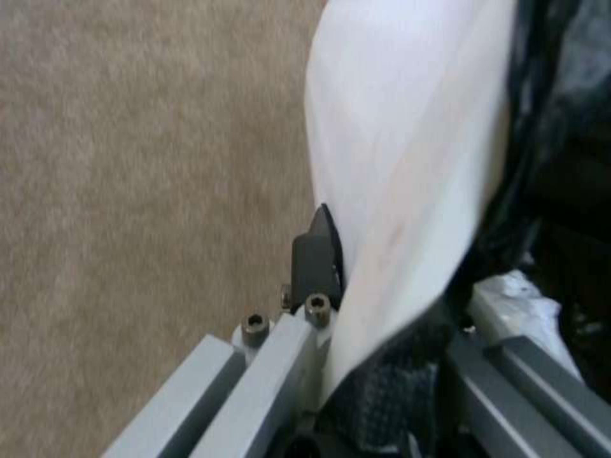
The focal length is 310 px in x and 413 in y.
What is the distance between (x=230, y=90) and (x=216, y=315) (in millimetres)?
256

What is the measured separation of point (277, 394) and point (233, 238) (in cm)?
34.9

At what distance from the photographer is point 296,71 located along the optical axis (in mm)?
528

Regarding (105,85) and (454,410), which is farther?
(105,85)

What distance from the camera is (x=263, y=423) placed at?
7.0cm

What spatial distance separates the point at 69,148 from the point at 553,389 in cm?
47.7

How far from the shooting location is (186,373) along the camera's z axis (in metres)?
0.081

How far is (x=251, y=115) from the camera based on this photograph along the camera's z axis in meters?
0.476

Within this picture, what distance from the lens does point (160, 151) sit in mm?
415

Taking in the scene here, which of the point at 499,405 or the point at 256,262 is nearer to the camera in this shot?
the point at 499,405

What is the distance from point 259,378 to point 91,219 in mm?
378

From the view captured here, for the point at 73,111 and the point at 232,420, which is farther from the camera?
the point at 73,111

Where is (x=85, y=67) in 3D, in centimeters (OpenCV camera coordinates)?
(-29.5, -16.1, 41.5)

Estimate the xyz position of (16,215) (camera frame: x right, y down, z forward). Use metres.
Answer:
(-0.323, -0.010, 0.347)

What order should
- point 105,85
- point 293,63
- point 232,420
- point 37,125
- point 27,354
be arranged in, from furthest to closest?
point 293,63, point 105,85, point 37,125, point 27,354, point 232,420

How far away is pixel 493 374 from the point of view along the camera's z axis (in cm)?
8.0

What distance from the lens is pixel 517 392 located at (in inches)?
2.98

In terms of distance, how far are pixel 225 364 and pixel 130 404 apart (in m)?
0.319

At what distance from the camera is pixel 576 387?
0.076 meters

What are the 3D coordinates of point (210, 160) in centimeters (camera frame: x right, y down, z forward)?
(-13.1, -7.0, 43.3)

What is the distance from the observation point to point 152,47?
0.455 meters

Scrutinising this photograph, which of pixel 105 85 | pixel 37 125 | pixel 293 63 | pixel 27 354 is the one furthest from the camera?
pixel 293 63

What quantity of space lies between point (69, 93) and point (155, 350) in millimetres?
274
